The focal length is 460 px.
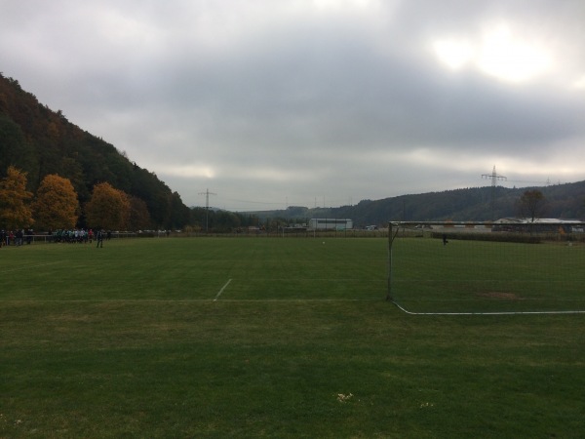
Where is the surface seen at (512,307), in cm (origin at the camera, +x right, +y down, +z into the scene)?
(550, 221, 1162)

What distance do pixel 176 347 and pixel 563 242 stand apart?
25237mm

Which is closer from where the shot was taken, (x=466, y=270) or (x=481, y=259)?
(x=466, y=270)

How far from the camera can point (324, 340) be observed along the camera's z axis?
314 inches

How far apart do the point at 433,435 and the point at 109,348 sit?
5271 mm

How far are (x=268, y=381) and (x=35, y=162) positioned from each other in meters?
69.9

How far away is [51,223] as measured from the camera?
198ft

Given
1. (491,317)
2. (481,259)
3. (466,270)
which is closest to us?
(491,317)

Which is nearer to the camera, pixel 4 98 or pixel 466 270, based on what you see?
pixel 466 270

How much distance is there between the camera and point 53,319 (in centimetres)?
988

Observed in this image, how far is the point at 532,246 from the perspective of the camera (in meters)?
30.1

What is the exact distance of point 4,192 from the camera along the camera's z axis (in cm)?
4806

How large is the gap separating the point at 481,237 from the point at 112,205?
200ft

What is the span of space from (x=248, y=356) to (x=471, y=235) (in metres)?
25.0

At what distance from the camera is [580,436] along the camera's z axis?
4254 millimetres

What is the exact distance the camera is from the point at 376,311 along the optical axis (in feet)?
35.9

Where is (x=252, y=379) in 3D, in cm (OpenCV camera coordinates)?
(-50, 199, 576)

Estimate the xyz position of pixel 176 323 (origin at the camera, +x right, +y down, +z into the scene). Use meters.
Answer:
(-2.37, 2.13, 9.53)

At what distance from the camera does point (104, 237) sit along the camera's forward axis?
7138 centimetres

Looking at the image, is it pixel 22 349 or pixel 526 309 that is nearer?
pixel 22 349

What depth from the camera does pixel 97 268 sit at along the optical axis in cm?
2120

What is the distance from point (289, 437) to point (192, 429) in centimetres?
92

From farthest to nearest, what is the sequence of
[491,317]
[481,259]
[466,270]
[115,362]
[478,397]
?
1. [481,259]
2. [466,270]
3. [491,317]
4. [115,362]
5. [478,397]
